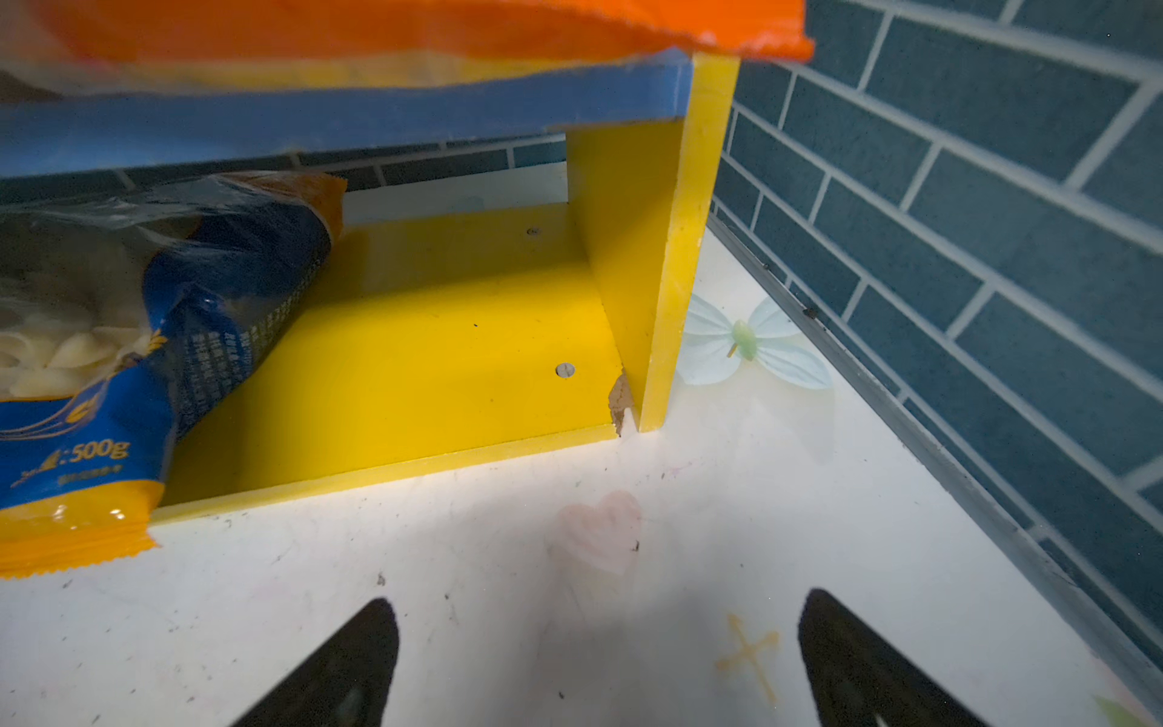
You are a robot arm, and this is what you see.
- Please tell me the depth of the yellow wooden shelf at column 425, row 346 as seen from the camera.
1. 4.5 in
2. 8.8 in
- 2
